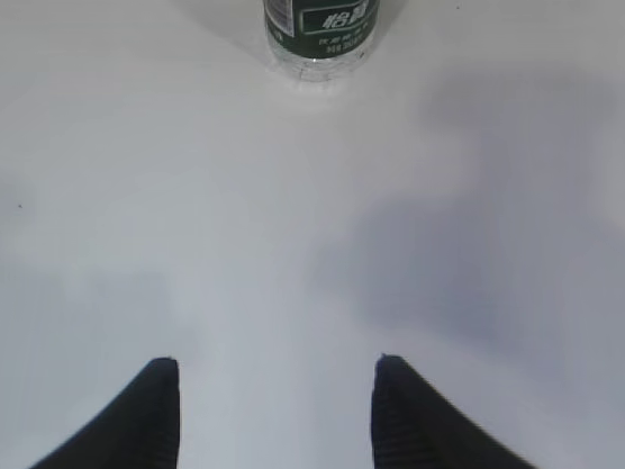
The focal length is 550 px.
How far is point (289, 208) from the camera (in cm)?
30.0
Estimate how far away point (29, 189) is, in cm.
31.4
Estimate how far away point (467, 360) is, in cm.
27.5
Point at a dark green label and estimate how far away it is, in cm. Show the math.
Pixel: (316, 28)
Opposite edges: (269, 29), (372, 29)
Size in the image = 372 - 269 = 103 px
Real size ≈ 5.3 cm
Depth = focal length · real size / size in the image = 550 · 5.3 / 103 = 28.3 cm
